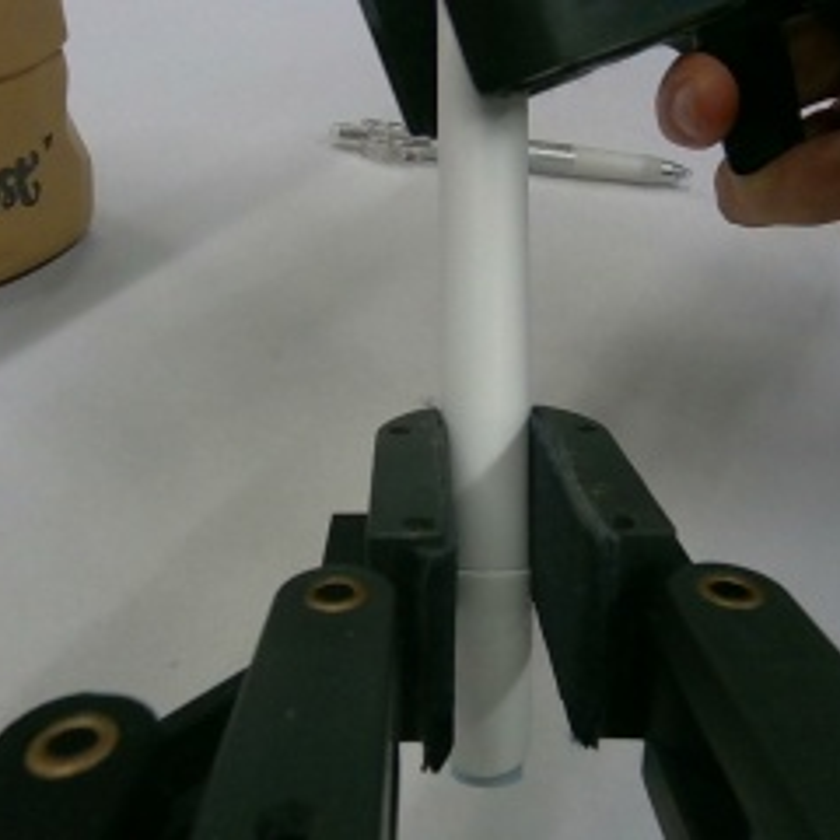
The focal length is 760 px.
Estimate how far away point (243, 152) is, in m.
0.281
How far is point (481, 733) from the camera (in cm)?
9.4
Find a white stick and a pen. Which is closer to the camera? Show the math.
White stick: pixel (481, 124), depth ~ 8.8 cm
Pen: pixel (379, 138), depth ~ 29.0 cm
Comparison: 8.8 < 29.0
Answer: white stick
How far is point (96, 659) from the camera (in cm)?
15.0
